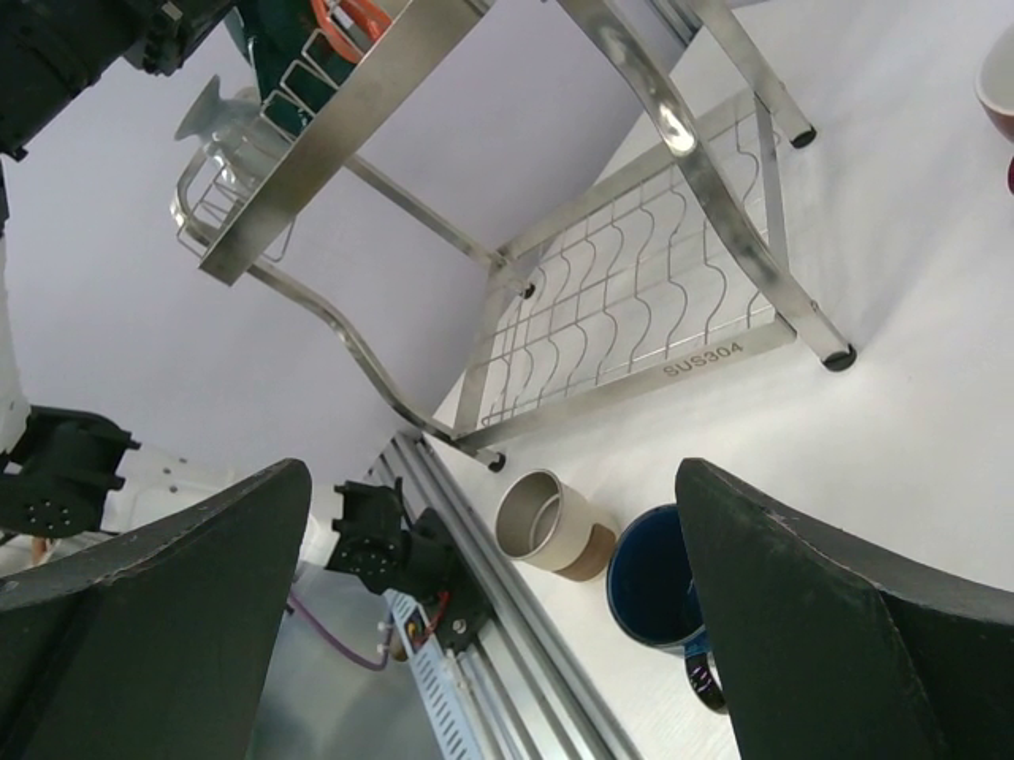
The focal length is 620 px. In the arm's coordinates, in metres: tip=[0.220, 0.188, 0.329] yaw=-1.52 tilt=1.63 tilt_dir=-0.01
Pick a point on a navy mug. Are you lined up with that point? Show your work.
Navy mug: pixel (650, 581)
Going straight down, the gripper lands at: (940, 739)
Gap right in the image ≈ -0.120 m
Gap up in the image ≈ 0.113 m
Image right, in the arm's axes = (cos(yaw), sin(yaw)) = (cos(-1.52), sin(-1.52)) = (0.051, -0.999)
Image up, in the arm's axes = (-sin(yaw), cos(yaw)) = (0.999, 0.051)
Move = gap right × image right + gap up × image up = -0.120 × (0.051, -0.999) + 0.113 × (0.999, 0.051) = (0.107, 0.126) m
Target = tip + move = (0.220, 0.188) + (0.107, 0.126) = (0.327, 0.314) m
Length of the move = √(0.107² + 0.126²) = 0.165 m
Lined up (within 0.02 m)? 0.165 ≥ 0.02, so no
